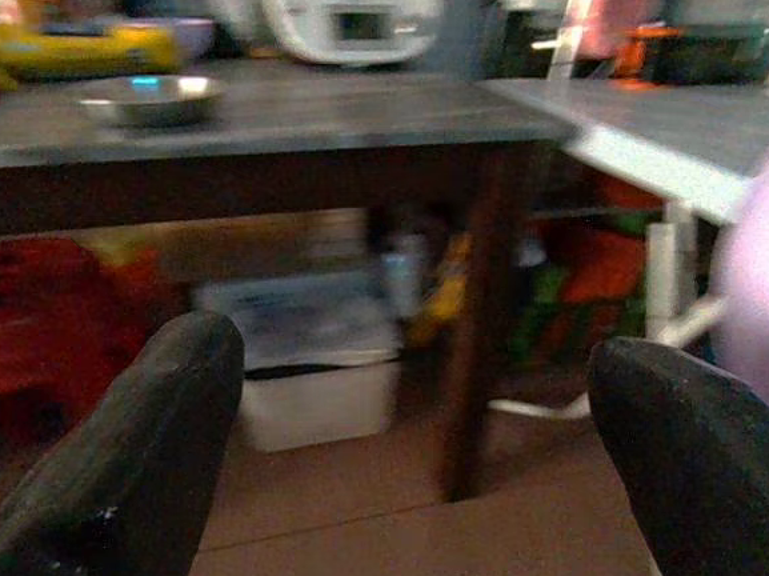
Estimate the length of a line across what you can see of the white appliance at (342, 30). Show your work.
True size ≈ 27.6 cm
Endpoints: (272, 30), (439, 30)
Apparent size = 439 − 272 = 167 px
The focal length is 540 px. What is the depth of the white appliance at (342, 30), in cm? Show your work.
Depth = focal length × true size ÷ apparent size = 540 × 27.6 ÷ 167 = 89.2 cm
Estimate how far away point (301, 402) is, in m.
1.020
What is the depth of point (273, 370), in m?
0.952
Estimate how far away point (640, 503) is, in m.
0.085
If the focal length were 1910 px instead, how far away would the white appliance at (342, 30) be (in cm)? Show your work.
Depth = focal length × true size ÷ apparent size = 1910 × 27.6 ÷ 167 = 315.7 cm
